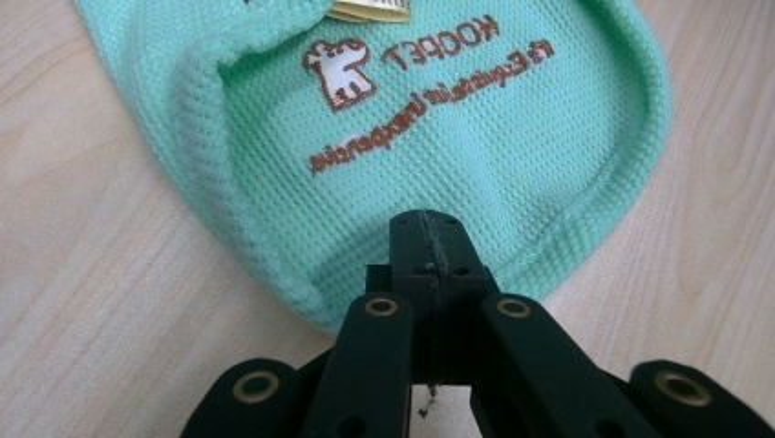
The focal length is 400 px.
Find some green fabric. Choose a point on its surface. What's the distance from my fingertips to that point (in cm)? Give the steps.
Where the fingertips would meet: at (421, 245), depth ≈ 11.4 cm
Green fabric: at (529, 157), depth ≈ 12.7 cm
Ahead = object depth − fingertip depth = 12.7 − 11.4 = 1.3 cm
Right of the fingertips ≈ 3.6 cm
Down from the fingertips ≈ -2.7 cm
Distance = √(ahead² + right² + down²) = √(1.3² + 3.6² + (-2.7)²) = 4.7 cm
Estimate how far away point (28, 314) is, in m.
0.094
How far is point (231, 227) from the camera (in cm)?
9.1
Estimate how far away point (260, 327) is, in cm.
10.3
